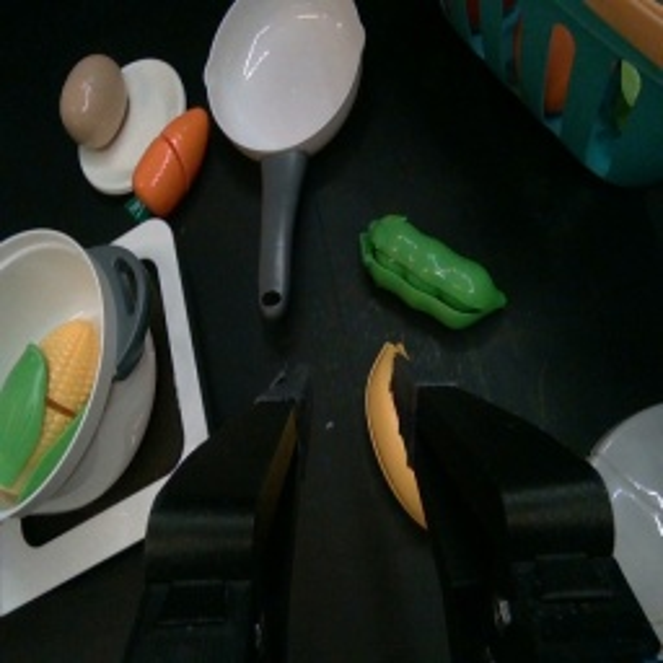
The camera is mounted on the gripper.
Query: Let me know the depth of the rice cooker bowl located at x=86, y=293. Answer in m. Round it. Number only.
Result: 0.24
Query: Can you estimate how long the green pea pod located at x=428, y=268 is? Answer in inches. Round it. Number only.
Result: 3
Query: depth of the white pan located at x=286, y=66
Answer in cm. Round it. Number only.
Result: 32
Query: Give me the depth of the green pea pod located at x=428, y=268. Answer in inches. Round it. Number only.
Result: 9
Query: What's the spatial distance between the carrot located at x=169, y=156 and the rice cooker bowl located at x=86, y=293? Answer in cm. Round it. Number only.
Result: 10
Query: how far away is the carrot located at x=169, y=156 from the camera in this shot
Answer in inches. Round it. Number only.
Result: 12
